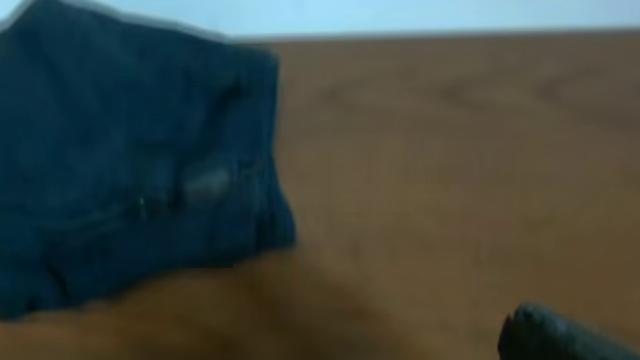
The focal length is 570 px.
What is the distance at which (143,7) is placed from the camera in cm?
56.3

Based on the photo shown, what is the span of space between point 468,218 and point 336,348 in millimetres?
151

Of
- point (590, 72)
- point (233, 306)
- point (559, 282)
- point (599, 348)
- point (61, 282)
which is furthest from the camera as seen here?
point (590, 72)

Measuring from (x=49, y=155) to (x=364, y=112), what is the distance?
0.951 feet

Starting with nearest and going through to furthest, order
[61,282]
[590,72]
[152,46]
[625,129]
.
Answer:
[61,282], [152,46], [625,129], [590,72]

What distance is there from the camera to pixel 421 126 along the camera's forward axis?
0.521 metres

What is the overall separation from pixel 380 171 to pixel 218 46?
170 millimetres

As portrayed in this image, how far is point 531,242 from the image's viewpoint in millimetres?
440

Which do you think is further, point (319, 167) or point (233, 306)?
point (319, 167)

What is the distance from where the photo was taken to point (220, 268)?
0.404 metres

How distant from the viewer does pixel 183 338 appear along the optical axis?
36.7cm

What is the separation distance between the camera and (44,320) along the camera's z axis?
0.366 m

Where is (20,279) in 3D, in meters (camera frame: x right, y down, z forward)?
(-0.187, 0.063, 0.335)

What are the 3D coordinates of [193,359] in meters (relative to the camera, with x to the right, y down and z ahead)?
(-0.081, 0.113, 0.358)

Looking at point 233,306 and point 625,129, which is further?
point 625,129

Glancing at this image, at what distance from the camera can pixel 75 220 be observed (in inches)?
12.82

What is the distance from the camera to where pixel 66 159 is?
33.0 centimetres

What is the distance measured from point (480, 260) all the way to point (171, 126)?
0.244m

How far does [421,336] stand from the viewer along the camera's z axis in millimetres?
382

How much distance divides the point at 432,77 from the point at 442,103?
4.0cm

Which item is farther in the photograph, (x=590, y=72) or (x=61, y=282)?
(x=590, y=72)

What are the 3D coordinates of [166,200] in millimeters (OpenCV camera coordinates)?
(-94, 13, 334)

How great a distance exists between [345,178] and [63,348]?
0.246 meters
